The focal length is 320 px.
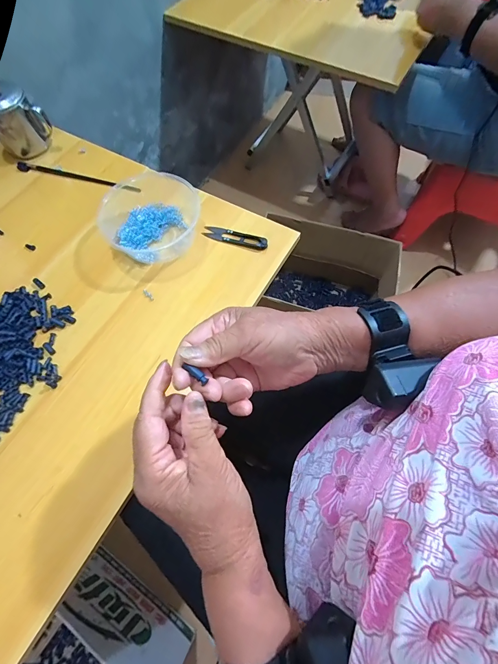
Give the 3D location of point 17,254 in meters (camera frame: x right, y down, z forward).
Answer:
(-0.356, -0.119, 0.492)

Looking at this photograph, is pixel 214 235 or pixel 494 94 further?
pixel 494 94

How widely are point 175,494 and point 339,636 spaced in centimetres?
12.2

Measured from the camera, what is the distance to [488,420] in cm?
18.1

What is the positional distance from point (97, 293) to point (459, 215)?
3.222 ft

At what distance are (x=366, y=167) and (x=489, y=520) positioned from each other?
984 mm

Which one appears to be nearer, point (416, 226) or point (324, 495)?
point (324, 495)

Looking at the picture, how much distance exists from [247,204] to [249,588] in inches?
47.16

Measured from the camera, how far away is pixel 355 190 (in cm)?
117.6

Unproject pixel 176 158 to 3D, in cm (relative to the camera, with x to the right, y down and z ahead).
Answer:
(-23.6, -56.3, 103.8)

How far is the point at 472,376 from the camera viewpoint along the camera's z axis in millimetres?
207

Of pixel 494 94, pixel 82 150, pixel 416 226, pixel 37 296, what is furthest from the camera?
pixel 416 226

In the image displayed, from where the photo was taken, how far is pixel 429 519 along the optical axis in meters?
0.179

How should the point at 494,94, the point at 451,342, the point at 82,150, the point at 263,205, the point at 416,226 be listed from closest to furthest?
the point at 451,342, the point at 82,150, the point at 494,94, the point at 416,226, the point at 263,205

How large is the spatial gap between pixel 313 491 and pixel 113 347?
0.991 ft

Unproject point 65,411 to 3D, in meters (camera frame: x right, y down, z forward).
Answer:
(-0.226, 0.099, 0.394)

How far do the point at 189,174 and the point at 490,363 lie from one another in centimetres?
111.6

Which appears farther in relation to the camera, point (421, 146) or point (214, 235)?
point (421, 146)

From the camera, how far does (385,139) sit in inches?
33.02

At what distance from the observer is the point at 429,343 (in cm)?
27.4

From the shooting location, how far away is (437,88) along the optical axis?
2.362 feet

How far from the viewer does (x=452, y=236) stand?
1.034m

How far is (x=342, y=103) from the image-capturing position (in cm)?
110.6
